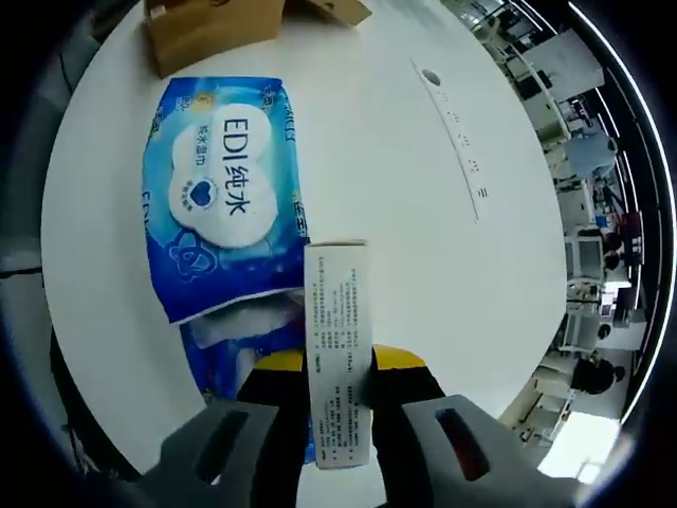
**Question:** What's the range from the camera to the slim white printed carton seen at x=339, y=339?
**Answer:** about 8.7 cm

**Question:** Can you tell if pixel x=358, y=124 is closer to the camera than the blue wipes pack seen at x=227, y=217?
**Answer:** no

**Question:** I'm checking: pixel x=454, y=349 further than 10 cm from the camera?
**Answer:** yes

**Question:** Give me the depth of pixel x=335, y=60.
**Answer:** about 20.7 cm

